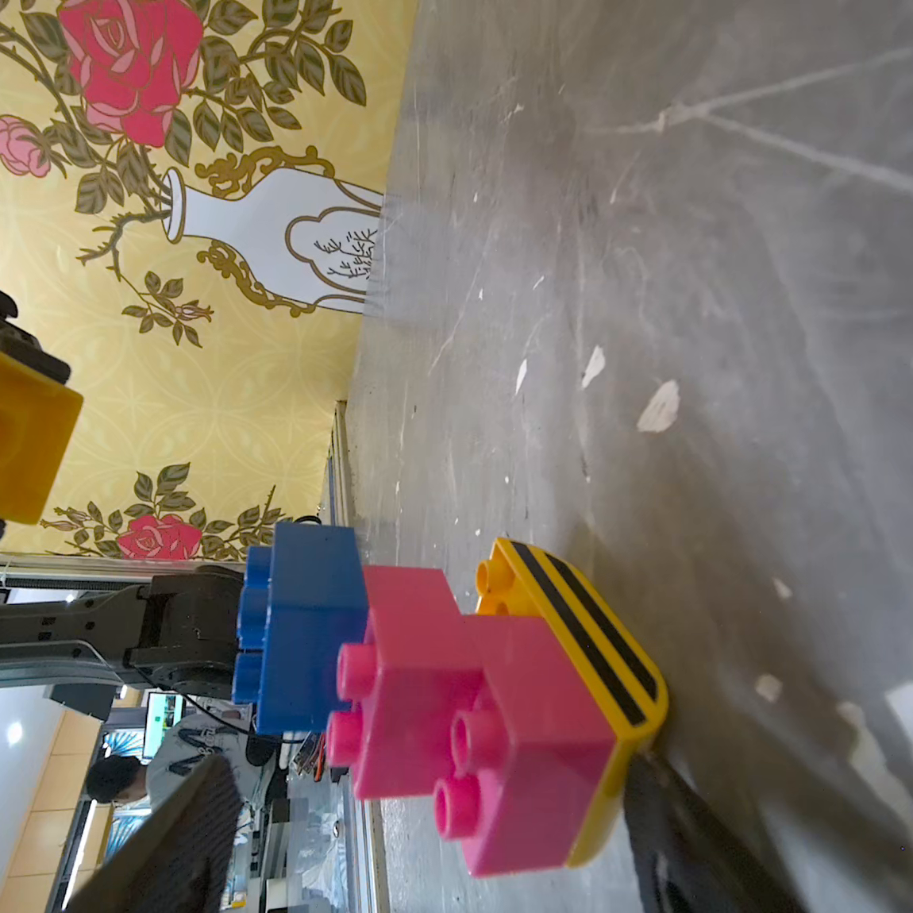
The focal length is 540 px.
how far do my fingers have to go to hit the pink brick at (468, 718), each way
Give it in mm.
right 6, up 23, back 6
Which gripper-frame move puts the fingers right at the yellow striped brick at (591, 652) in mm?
right 28, up 23, forward 7
